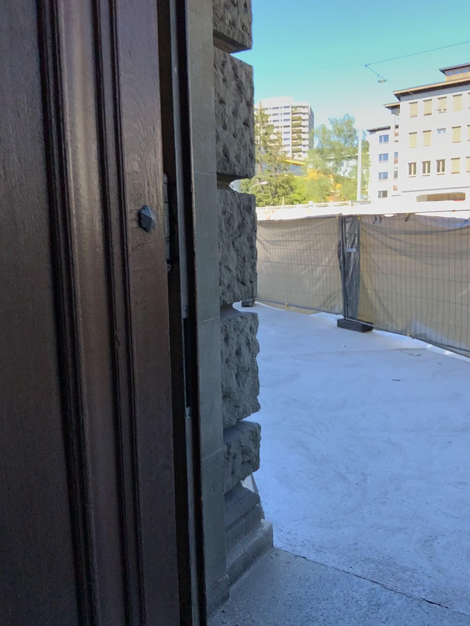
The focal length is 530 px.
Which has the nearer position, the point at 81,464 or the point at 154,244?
the point at 81,464

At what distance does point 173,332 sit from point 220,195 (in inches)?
31.8

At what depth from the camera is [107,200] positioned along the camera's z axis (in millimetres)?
1175

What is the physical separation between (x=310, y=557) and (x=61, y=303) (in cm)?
184

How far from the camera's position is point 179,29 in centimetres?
132

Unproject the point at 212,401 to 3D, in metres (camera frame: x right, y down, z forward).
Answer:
(-0.08, 0.33, 1.91)

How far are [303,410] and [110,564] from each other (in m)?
3.58

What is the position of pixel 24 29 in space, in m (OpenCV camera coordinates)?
(-0.39, -0.52, 0.96)

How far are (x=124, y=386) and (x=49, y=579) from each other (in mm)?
430

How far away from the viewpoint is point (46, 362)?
1055mm

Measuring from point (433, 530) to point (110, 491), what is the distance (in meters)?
1.98

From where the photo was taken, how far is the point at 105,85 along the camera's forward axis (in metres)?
1.14

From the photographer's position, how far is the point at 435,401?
16.0 feet

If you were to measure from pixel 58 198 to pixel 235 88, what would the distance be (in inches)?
48.8

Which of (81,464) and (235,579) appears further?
(235,579)

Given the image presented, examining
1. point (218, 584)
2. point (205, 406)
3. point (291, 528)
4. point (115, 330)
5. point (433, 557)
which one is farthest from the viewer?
point (291, 528)

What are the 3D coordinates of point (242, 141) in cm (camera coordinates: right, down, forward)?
(2, -66, 205)

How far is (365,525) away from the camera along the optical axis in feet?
8.65

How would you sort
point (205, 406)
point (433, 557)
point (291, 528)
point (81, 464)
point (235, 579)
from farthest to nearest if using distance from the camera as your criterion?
1. point (291, 528)
2. point (433, 557)
3. point (235, 579)
4. point (205, 406)
5. point (81, 464)

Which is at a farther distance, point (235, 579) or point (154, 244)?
point (235, 579)

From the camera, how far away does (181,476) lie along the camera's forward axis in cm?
151

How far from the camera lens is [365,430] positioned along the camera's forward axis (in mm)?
4117

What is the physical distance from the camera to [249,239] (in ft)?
7.21
